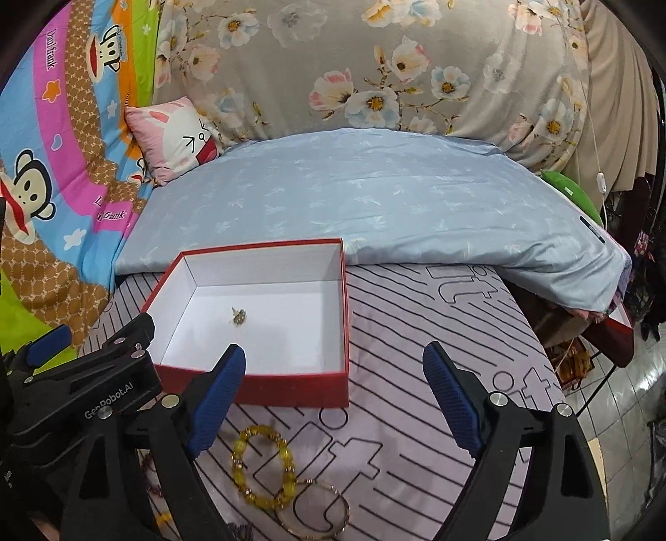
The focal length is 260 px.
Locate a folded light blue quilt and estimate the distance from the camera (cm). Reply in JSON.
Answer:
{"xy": [375, 196], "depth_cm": 48.2}

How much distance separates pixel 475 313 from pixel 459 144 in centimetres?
90.1

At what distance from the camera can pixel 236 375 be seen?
10.2cm

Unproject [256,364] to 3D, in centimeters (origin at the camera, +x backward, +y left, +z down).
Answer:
(-25.2, 8.2, 8.9)

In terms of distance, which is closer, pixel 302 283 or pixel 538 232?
pixel 302 283

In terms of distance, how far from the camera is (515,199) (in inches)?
20.17

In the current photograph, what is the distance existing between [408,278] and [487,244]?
0.15 metres

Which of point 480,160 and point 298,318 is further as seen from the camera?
point 480,160

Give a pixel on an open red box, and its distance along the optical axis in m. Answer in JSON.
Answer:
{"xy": [291, 387], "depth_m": 0.185}

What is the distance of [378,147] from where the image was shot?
79.3 cm

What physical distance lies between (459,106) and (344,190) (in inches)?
30.24

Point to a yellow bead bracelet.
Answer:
(262,470)

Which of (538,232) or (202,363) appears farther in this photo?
(538,232)

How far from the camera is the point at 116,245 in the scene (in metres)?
0.39

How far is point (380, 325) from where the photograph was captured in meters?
0.28

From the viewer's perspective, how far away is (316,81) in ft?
2.53

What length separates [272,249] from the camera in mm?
317

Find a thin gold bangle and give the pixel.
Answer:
(316, 512)

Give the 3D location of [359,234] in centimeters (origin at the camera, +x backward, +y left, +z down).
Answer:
(-36.9, -3.7, -6.6)

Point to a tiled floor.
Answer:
(616, 416)

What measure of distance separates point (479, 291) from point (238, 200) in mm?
482

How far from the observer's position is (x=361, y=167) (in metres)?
0.63
